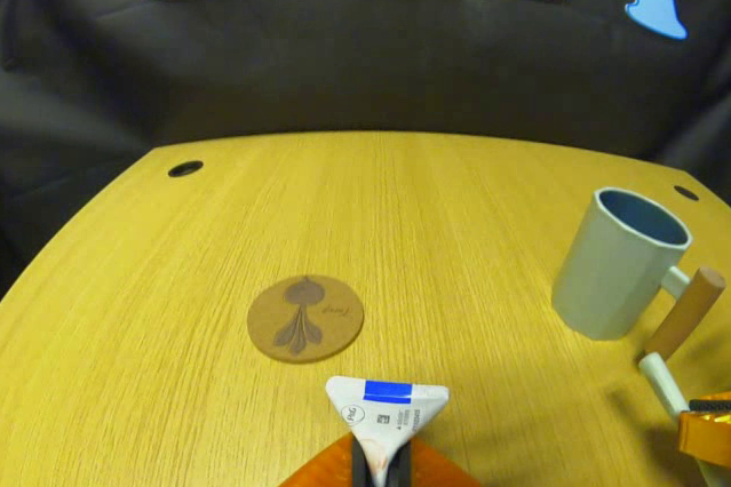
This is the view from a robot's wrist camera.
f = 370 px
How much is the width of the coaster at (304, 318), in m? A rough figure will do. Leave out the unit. 0.08
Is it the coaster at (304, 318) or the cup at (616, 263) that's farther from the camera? coaster
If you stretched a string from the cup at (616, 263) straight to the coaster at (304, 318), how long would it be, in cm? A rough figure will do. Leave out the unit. 21
